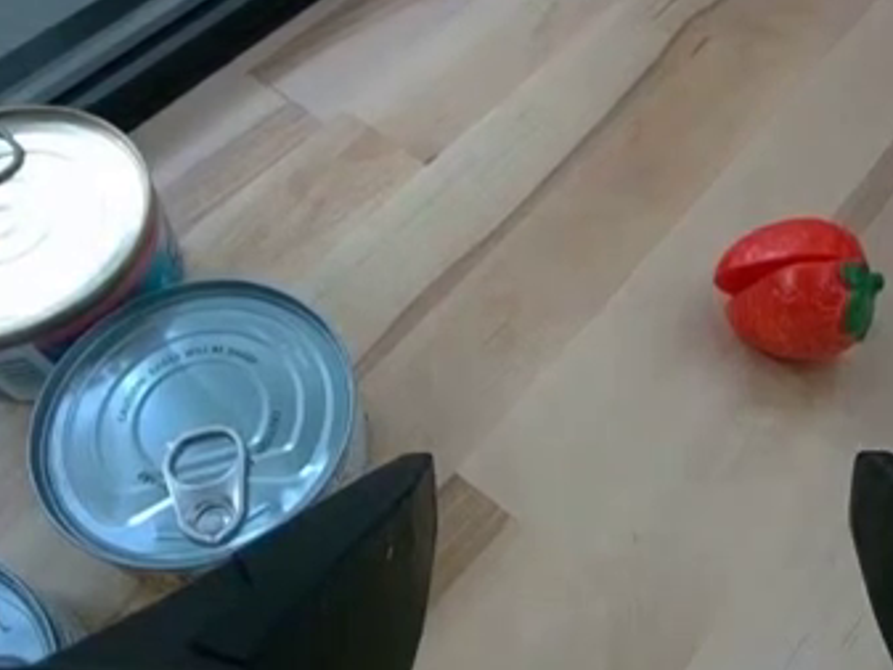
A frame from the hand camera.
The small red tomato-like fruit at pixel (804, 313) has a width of 31 mm.
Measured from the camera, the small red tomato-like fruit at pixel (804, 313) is 259 mm away.
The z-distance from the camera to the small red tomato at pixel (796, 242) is 265 mm.
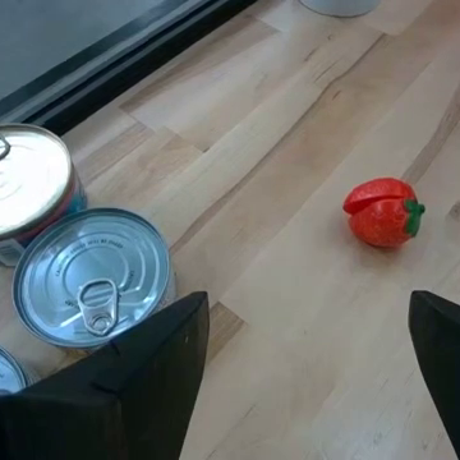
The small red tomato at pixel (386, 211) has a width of 45 mm.
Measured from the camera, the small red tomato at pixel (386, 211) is 258 mm away.
